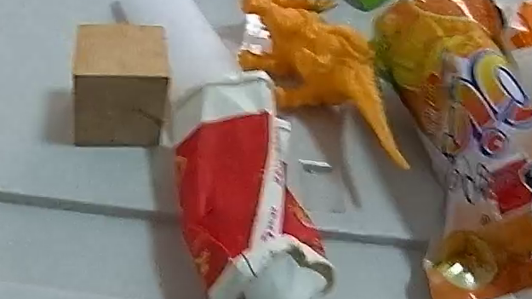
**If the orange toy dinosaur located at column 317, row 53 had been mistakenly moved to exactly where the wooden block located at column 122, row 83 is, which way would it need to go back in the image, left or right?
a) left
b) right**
b) right

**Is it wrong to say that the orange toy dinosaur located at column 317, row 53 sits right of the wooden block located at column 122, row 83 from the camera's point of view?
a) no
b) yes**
a) no

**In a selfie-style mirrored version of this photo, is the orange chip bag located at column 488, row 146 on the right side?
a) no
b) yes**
a) no

